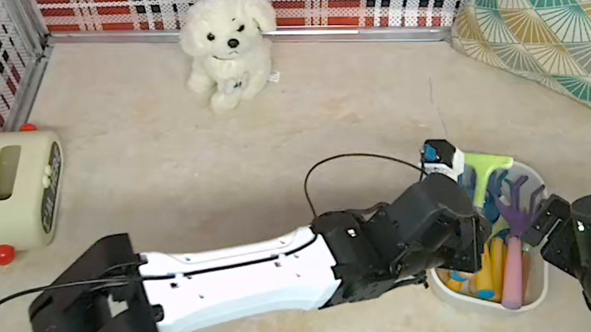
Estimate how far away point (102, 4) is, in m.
1.245
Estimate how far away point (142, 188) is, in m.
1.023
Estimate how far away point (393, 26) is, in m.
1.289
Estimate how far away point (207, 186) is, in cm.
102.8
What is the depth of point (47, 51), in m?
1.238
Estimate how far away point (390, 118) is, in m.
1.112
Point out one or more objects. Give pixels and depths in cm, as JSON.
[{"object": "white plush dog toy", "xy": [225, 37], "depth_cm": 99.5}]
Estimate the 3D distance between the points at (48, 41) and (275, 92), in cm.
50.7
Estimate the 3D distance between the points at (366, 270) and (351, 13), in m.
0.790
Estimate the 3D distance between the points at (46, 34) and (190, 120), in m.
0.420
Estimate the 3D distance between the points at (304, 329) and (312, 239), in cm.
37.3
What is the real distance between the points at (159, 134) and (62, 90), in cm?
24.3
